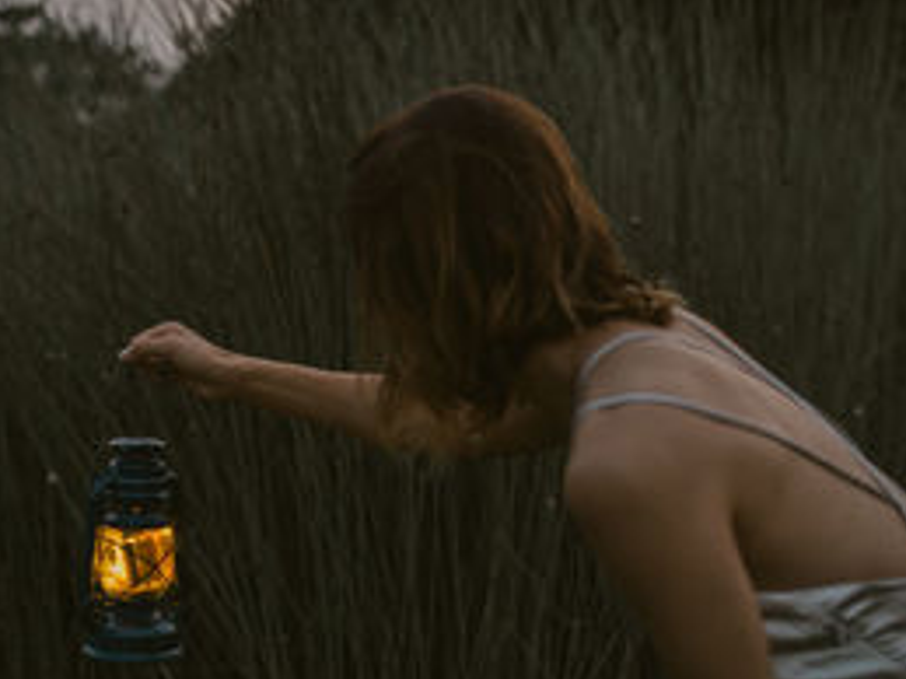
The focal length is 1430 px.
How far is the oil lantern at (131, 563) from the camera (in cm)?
199.5
